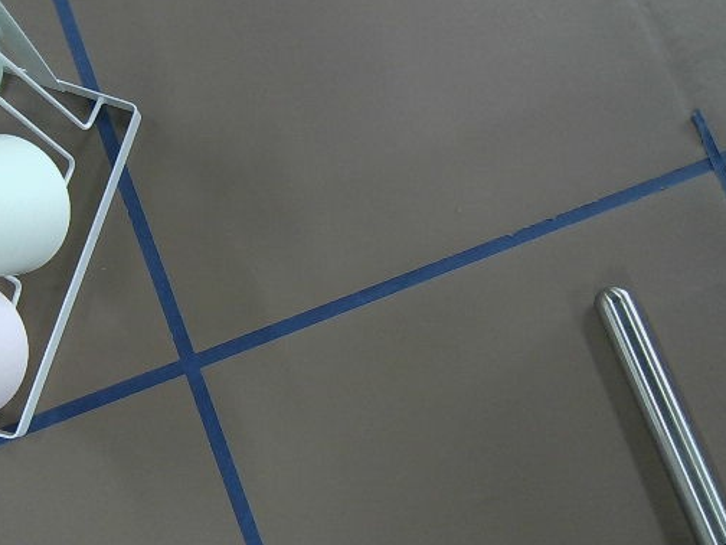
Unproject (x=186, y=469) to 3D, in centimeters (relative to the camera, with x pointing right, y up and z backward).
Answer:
(-11.2, -12.5, -42.2)

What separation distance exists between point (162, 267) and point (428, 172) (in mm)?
194

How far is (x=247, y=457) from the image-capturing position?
0.427 meters

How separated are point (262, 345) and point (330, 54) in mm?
212

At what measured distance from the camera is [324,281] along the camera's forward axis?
45.1cm

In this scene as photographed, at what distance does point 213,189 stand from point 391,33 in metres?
0.171

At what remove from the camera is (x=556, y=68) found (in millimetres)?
494

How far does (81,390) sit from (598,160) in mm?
386

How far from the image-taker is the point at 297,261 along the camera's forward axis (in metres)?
0.451

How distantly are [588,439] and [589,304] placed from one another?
0.090m

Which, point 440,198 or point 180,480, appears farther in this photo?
point 440,198

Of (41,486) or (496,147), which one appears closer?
(41,486)

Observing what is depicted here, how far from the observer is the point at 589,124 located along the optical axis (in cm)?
48.9

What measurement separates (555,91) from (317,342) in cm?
25.0

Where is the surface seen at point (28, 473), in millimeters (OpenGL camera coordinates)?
(-209, -126, -411)

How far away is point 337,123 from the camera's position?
0.470 m

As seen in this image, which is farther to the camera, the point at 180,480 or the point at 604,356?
the point at 604,356

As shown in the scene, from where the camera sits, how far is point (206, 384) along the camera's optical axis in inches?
17.00

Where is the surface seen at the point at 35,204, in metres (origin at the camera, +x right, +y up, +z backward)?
(-0.163, 0.034, -0.327)

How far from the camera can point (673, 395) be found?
17.66 inches

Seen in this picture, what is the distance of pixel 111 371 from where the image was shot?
427 mm
